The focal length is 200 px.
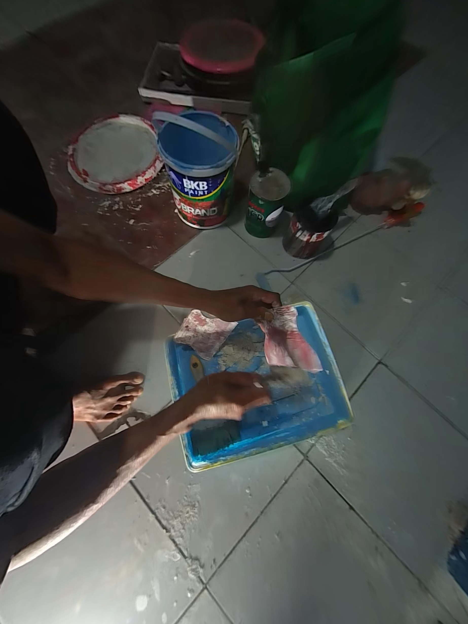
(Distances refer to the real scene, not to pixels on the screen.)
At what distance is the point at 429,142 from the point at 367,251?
571 mm

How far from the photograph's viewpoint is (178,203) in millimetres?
554

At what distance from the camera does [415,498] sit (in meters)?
0.433

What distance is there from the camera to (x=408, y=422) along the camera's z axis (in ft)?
1.582

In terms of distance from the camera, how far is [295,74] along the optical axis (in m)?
0.374

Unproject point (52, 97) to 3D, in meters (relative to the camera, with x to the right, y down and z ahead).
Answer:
(-0.653, -0.769, 0.723)

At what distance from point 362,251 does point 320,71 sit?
42.0 cm

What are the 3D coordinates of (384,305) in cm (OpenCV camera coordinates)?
(42.1, -1.9, 56.1)

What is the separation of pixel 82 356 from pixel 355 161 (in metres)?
0.822

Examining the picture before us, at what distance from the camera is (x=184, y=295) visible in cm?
35.3

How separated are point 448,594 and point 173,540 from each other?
1.835ft

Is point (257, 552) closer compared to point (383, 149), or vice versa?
point (257, 552)

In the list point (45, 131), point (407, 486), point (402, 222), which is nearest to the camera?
point (407, 486)

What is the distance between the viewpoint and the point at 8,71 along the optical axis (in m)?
0.713

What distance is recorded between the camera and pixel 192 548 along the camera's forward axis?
0.410 metres

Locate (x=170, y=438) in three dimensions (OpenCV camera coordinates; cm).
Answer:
(-9.5, 19.0, 30.2)

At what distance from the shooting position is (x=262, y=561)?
16.28 inches

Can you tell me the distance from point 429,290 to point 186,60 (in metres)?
1.046

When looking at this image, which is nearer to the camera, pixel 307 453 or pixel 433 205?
pixel 307 453

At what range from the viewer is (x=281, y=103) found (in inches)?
15.71

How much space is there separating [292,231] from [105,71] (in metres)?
0.985

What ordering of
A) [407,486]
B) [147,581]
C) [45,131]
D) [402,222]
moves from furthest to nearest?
[45,131]
[402,222]
[407,486]
[147,581]

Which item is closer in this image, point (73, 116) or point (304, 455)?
point (304, 455)
